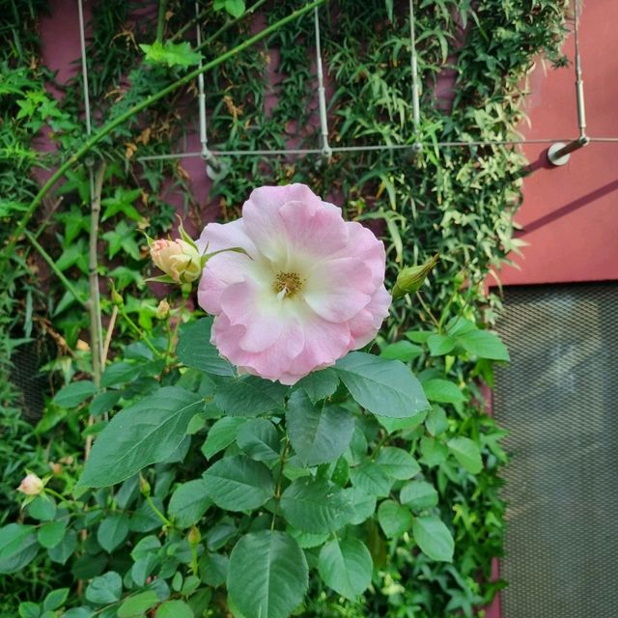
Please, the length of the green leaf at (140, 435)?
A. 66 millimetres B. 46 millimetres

A

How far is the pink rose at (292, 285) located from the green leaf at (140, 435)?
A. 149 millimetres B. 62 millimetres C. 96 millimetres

C

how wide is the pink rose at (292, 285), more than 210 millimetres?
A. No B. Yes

A

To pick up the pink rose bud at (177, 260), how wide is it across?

16 millimetres

